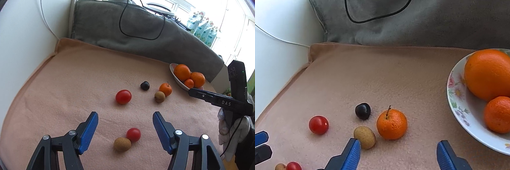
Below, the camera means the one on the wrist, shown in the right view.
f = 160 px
* **the dark plum near 362,110 grasp width:** 24 millimetres.
